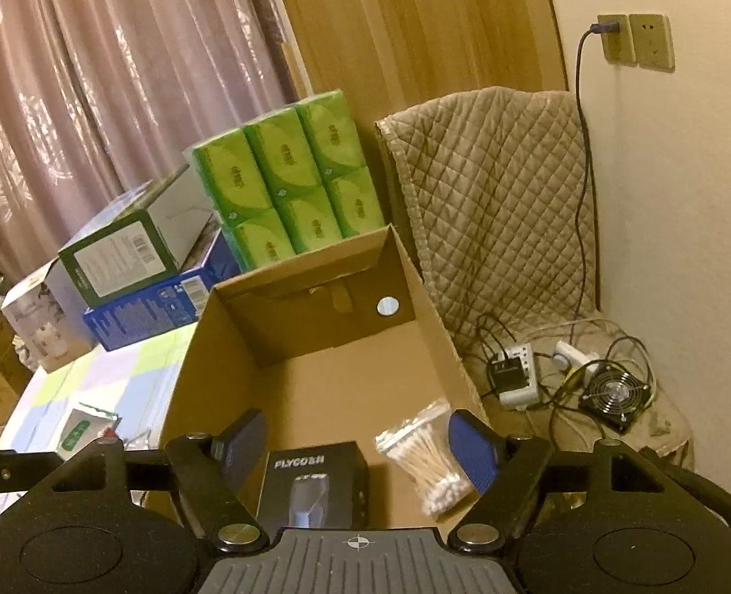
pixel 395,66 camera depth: 64.9 centimeters
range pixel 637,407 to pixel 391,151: 63.3 centimeters
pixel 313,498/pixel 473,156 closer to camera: pixel 313,498
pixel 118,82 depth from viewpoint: 122.0 centimeters
